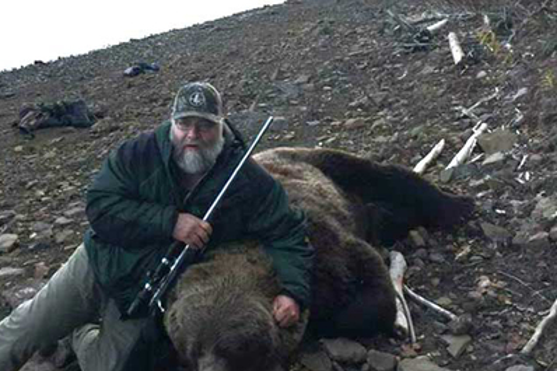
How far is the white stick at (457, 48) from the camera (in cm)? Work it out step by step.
Edges: (450, 31), (460, 62)
Real span ≈ 34.5 cm
Span in pixels = √((460 − 450)² + (62 − 31)²) = 33 px
Focal length ≈ 780 px
Depth = focal length × real span / span in pixels = 780 × 34.5 / 33 = 815.5 cm
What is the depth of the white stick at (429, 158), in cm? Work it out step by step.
Edges: (445, 140), (414, 172)
Real span ≈ 33.7 cm
Span in pixels = √((445 − 414)² + (172 − 140)²) = 45 px
Depth = focal length × real span / span in pixels = 780 × 33.7 / 45 = 584.1 cm
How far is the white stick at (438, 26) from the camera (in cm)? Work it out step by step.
Edges: (427, 30), (448, 20)
Real span ≈ 29.3 cm
Span in pixels = √((448 − 427)² + (30 − 20)²) = 23 px
Depth = focal length × real span / span in pixels = 780 × 29.3 / 23 = 993.7 cm
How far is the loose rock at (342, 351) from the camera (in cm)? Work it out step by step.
Edges: (323, 347), (367, 353)
Real span ≈ 21.6 cm
Span in pixels = √((367 − 323)² + (353 − 347)²) = 44 px
Depth = focal length × real span / span in pixels = 780 × 21.6 / 44 = 382.9 cm
